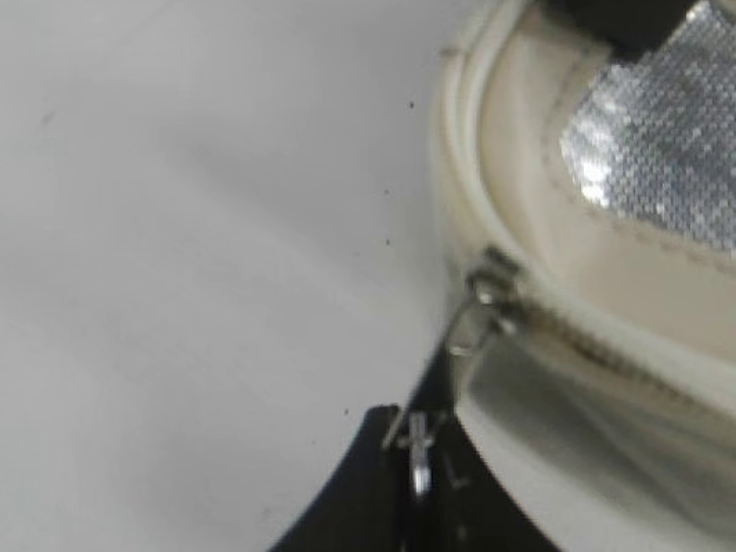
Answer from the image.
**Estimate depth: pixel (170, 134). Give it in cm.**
23.9 cm

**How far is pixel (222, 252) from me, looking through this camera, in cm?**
22.5 cm

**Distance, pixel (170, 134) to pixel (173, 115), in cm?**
0.7 cm

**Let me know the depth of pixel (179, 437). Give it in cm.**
20.8 cm

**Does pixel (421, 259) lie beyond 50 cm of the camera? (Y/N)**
N

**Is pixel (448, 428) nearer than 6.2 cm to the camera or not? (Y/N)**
N

